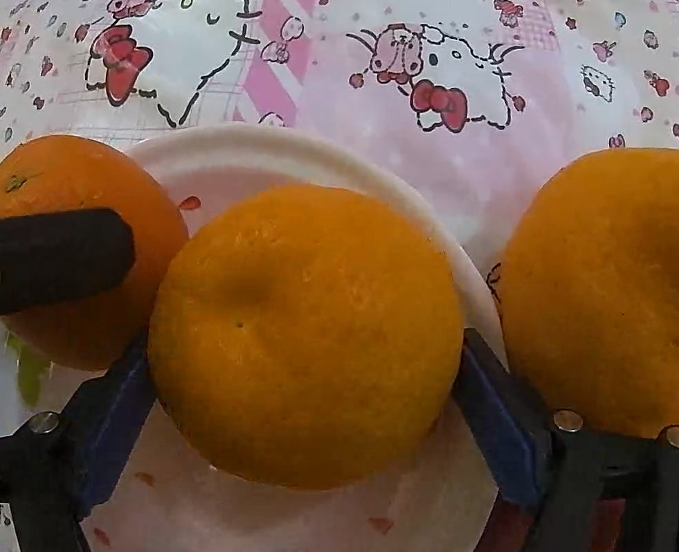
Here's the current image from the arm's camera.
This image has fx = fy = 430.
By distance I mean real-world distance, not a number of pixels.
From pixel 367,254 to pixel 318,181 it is 59 millimetres.
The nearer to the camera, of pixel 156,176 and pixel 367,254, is pixel 367,254.
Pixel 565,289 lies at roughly 90 millimetres from the camera.
